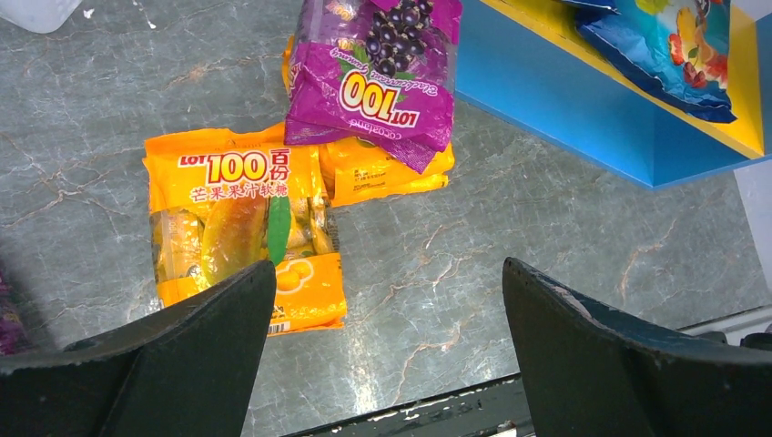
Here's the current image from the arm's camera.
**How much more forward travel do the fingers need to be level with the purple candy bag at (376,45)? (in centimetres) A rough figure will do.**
Approximately 22 centimetres.

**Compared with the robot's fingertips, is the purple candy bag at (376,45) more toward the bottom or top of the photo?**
The purple candy bag at (376,45) is closer to the top edge than the robot's fingertips.

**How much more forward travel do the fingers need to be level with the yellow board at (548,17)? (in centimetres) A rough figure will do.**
Approximately 28 centimetres.

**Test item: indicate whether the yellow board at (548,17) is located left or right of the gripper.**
The answer is right.

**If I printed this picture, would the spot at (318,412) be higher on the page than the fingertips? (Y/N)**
N.

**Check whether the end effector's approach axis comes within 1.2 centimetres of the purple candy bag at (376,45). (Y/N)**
N.

